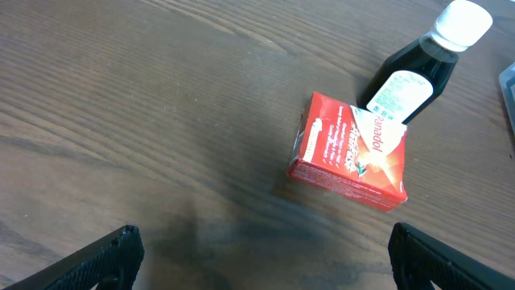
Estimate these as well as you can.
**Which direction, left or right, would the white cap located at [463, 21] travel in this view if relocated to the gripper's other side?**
Left.

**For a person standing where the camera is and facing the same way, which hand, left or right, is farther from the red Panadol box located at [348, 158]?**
Left.

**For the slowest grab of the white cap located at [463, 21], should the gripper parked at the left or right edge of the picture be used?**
Left.

